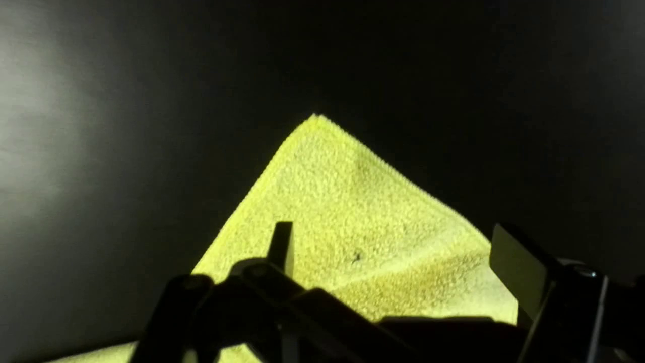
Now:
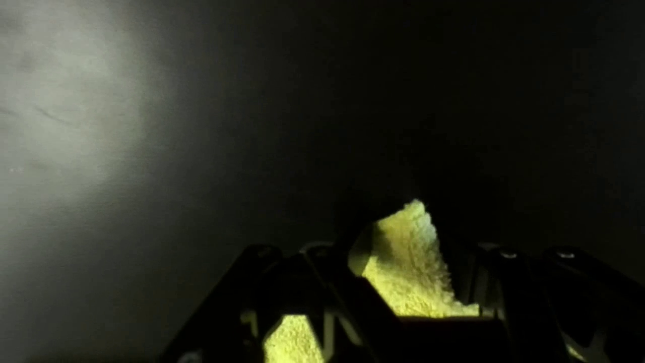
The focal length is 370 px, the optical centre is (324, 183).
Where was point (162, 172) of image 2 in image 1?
[106, 180]
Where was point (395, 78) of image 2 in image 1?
[277, 87]
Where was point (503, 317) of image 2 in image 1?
on the gripper
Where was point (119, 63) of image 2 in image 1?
[56, 99]
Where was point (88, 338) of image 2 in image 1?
[66, 326]
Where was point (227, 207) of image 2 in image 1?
[165, 200]
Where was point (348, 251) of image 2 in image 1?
on the gripper
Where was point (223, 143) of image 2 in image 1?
[153, 151]
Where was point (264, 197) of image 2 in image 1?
[195, 189]
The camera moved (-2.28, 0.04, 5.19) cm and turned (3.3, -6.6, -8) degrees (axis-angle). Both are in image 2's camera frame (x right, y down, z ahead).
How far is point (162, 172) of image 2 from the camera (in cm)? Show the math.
Same point in image 1: (106, 180)
Lens distortion: small
Without the rotation = (106, 180) rotated by (-3.3, 6.6, 8) degrees = (161, 175)
Disparity in y = 175 - 172 = 3 px, too small to triangulate
Depth by eye ≈ 16.3 cm
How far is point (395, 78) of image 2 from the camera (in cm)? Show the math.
Same point in image 1: (277, 87)
Lens distortion: small
Without the rotation = (277, 87) rotated by (-3.3, 6.6, 8) degrees = (332, 107)
Disparity in x = 332 - 395 = -63 px
Pixels from centre = 332 - 324 = 8 px
Depth = (focal length * move right - pixels from centre * move ahead) / disparity = (370 * (-2.28) - 8 * 5.19) / (-63) = (-843.6 - 41.52) / (-63) = -885.12 / (-63) = 14.0 cm
